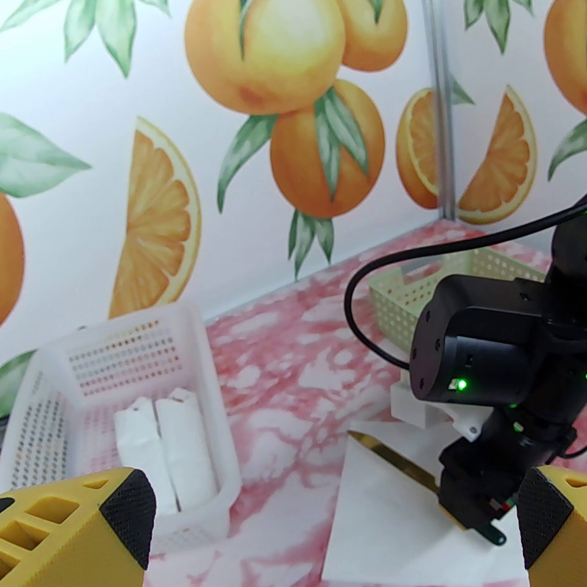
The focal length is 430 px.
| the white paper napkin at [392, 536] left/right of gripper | Right. |
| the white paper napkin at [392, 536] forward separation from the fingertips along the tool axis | 13cm. |
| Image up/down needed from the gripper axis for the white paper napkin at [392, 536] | Down. |
